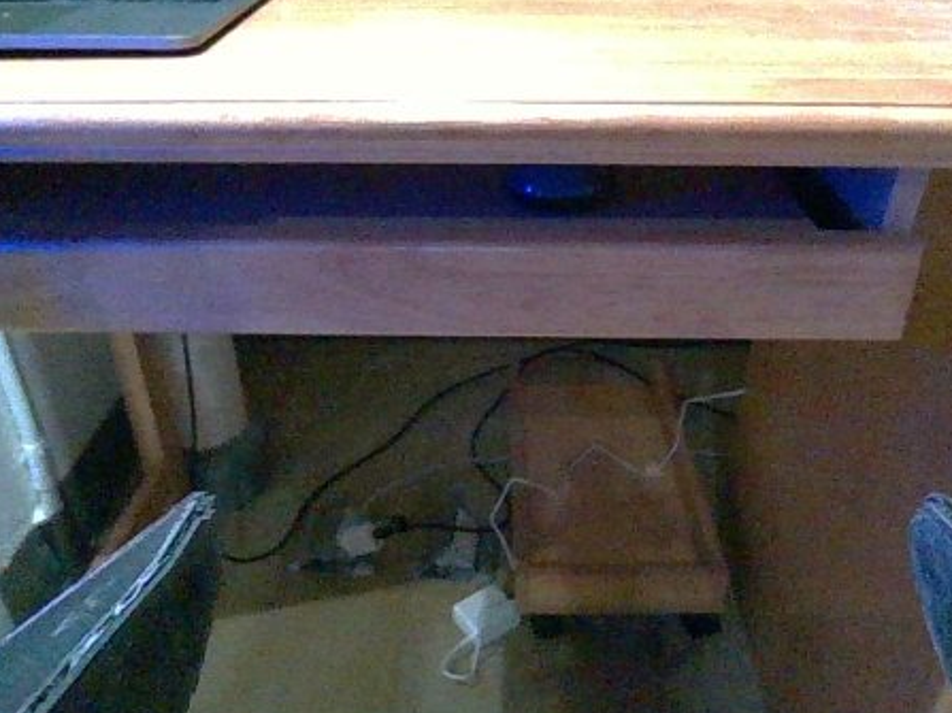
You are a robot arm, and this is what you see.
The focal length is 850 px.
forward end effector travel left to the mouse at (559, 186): 0.300 m.
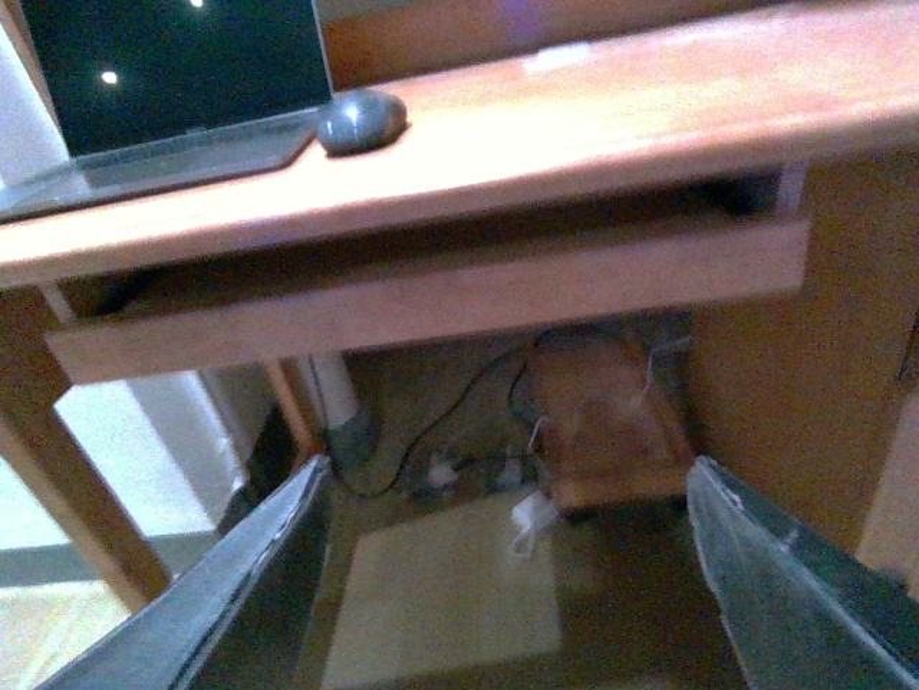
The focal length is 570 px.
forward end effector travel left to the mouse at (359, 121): 0.373 m.
